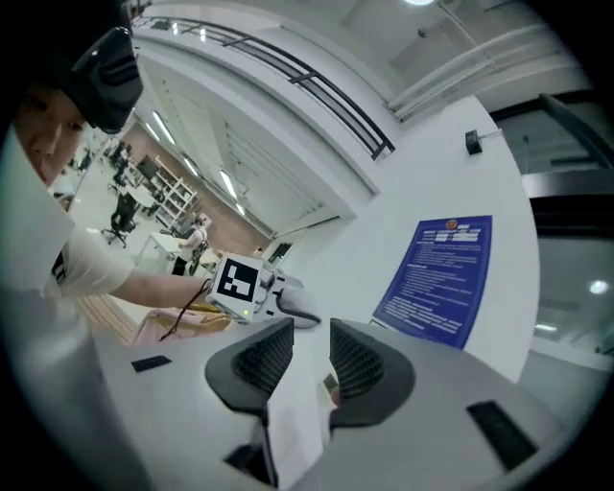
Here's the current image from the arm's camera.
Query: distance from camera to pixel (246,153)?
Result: About 193.2 centimetres
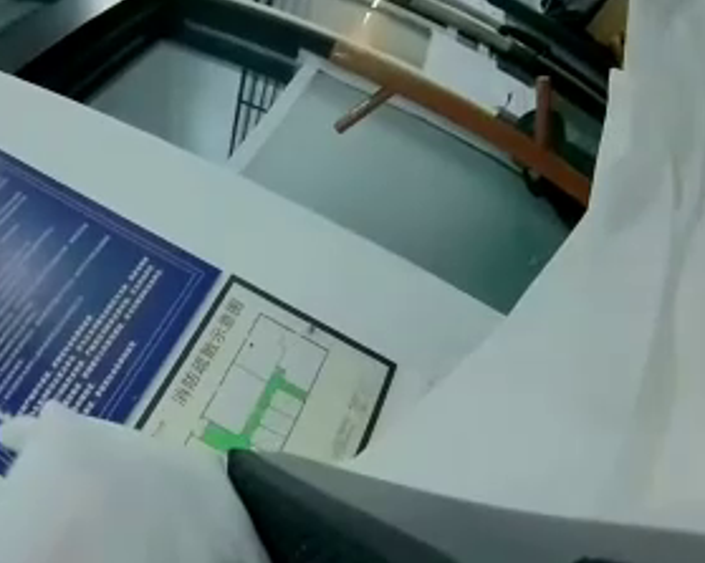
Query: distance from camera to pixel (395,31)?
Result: About 161.2 centimetres
